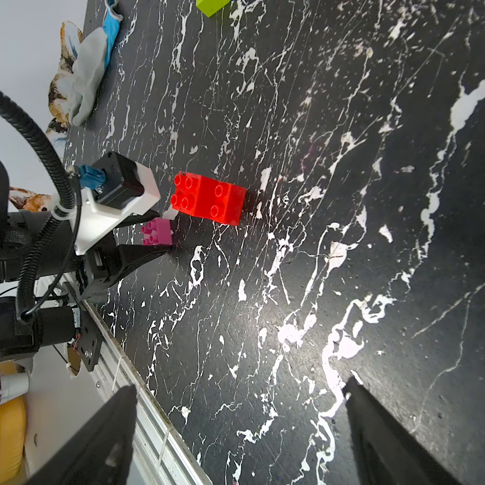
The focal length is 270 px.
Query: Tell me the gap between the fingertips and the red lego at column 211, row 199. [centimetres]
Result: 16.2
